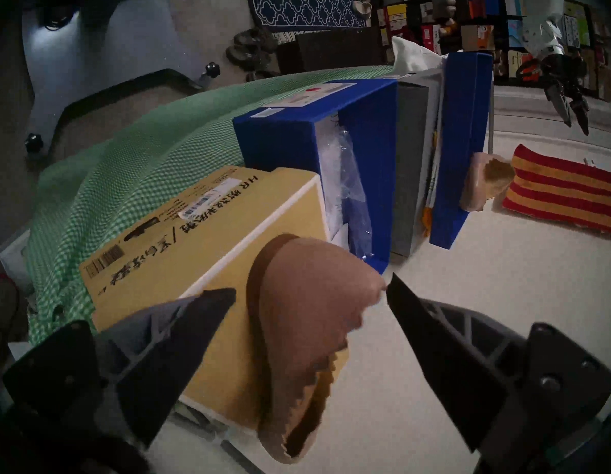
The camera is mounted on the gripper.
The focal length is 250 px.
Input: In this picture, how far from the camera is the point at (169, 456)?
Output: 29.8 centimetres
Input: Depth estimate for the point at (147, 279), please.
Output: 11.6 centimetres
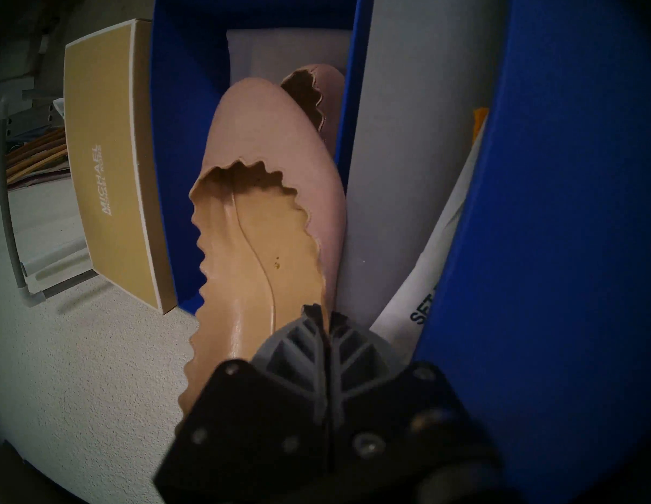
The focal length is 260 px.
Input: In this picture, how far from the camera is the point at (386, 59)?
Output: 9.7 centimetres
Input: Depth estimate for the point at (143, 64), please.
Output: 17.0 centimetres
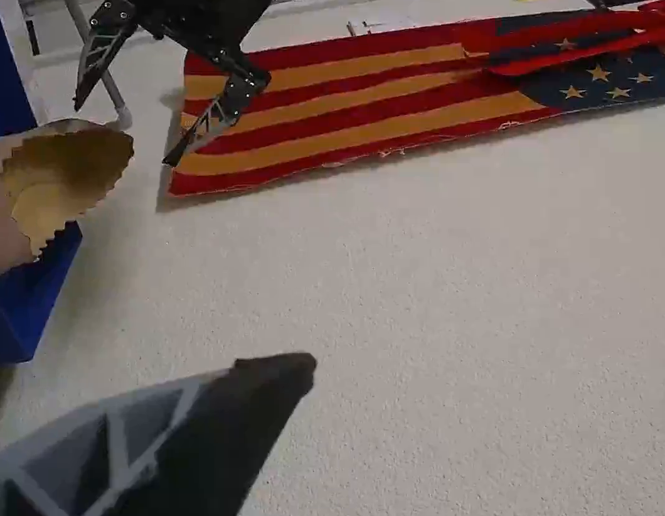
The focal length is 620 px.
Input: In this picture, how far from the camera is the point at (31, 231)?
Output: 49.5 centimetres
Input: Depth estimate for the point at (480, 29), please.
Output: 96.7 centimetres
